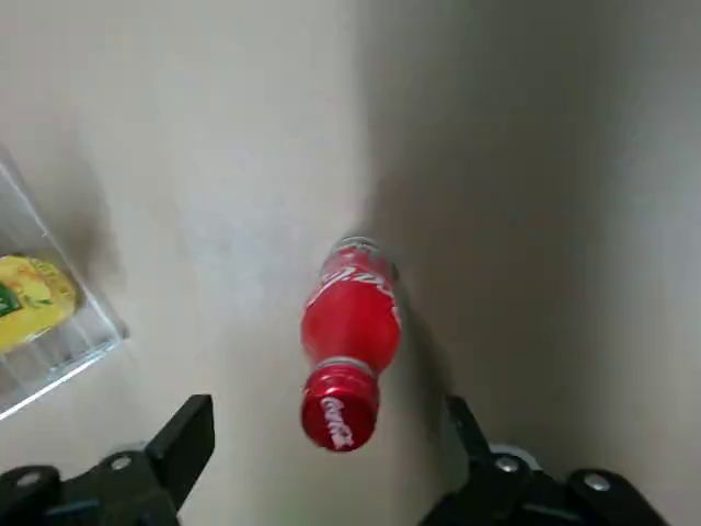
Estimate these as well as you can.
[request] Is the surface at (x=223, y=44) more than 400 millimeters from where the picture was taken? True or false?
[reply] False.
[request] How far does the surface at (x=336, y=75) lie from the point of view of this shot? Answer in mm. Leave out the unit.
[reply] 286
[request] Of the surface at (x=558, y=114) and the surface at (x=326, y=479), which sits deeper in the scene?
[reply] surface at (x=326, y=479)
